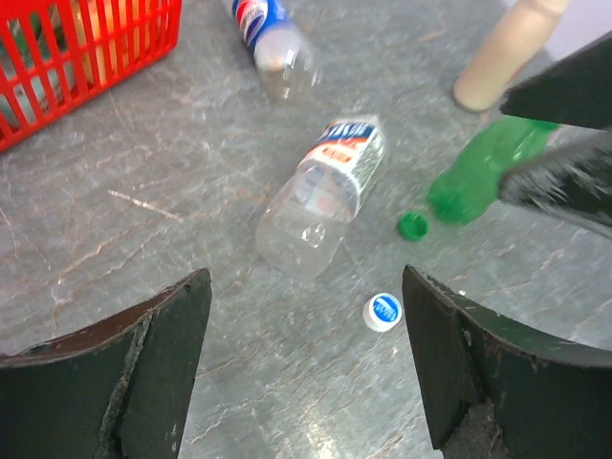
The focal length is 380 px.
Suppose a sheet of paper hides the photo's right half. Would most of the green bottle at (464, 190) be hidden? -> Yes.
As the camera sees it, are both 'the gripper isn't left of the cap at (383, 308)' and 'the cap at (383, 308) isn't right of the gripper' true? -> No.
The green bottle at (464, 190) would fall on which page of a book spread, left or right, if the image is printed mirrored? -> Left.
